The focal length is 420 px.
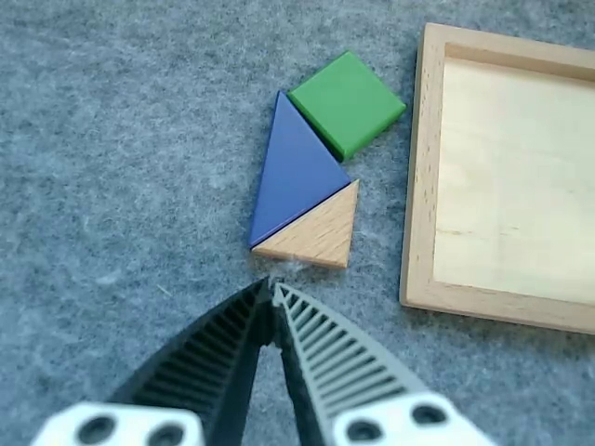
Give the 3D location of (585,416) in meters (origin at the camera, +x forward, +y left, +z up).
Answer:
(0.149, -0.106, -0.071)

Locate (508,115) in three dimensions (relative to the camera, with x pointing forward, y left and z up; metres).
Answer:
(0.173, -0.090, 0.042)

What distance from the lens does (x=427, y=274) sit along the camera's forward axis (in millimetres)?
150

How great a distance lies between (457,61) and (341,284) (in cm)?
10.7

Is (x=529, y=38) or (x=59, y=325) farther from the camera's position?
(x=529, y=38)

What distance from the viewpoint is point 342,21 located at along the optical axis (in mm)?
177

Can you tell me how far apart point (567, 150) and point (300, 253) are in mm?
119

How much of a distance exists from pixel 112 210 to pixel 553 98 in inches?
7.10

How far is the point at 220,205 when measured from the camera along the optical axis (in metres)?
0.150

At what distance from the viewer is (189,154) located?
0.507ft

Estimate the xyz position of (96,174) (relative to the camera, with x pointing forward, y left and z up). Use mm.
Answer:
(149, 67, 15)

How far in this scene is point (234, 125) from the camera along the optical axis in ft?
0.524

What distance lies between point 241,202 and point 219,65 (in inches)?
2.24

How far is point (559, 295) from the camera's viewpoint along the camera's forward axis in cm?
15.6

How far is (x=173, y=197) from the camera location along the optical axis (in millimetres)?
149

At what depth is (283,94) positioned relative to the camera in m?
0.160

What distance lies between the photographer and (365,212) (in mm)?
154

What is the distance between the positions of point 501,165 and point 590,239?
0.145 ft

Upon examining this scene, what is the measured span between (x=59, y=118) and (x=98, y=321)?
0.245 ft
